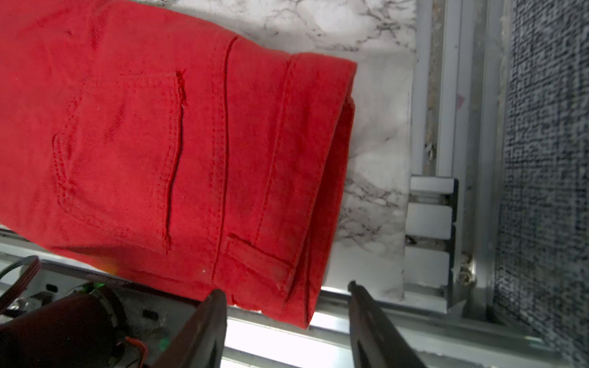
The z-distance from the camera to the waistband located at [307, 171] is 137 mm.
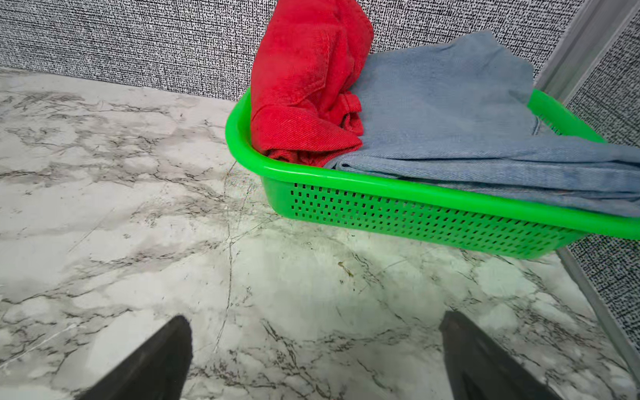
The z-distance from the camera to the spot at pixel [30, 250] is 239 mm.
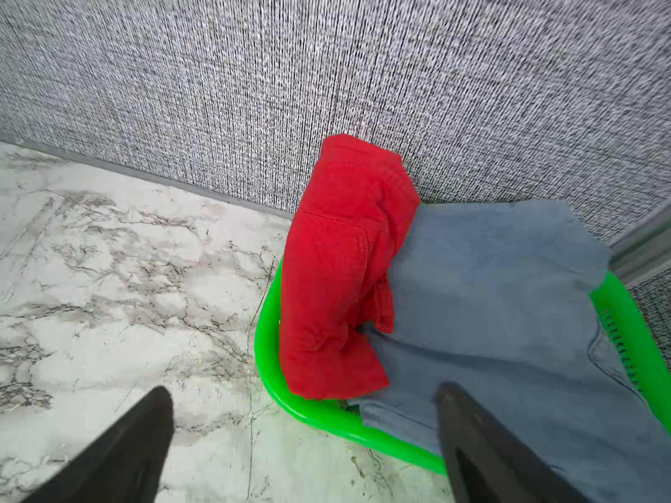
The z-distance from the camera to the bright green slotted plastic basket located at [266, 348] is 248 mm.
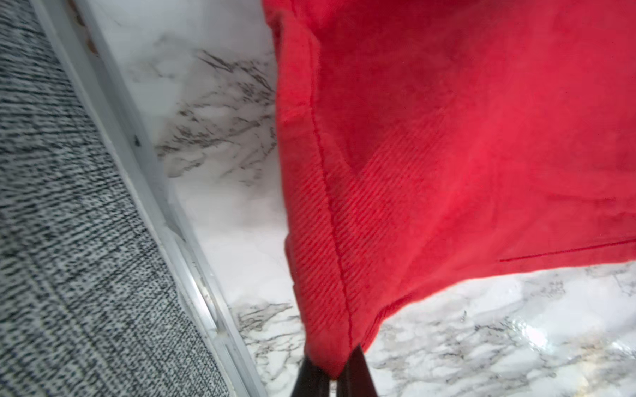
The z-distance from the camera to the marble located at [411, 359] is 189 mm.
